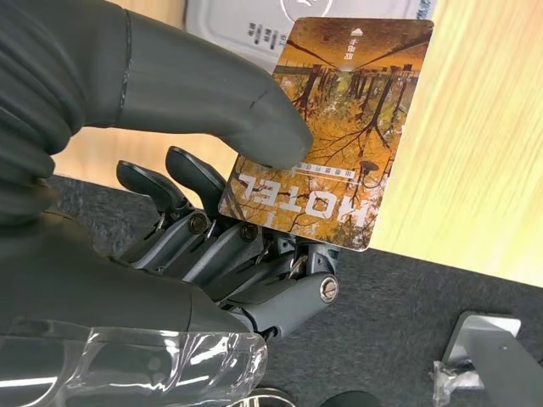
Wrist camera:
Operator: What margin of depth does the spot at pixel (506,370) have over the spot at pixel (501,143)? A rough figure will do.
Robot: Depth difference is 34 in.
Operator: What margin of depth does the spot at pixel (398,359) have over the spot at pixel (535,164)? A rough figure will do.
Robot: Depth difference is 38 in.
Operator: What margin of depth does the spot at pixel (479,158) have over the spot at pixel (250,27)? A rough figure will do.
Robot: Depth difference is 2 in.
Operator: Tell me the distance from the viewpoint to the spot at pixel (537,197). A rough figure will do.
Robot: About 11 in.
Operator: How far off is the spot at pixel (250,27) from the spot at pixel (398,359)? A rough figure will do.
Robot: Best guess: 51 in.
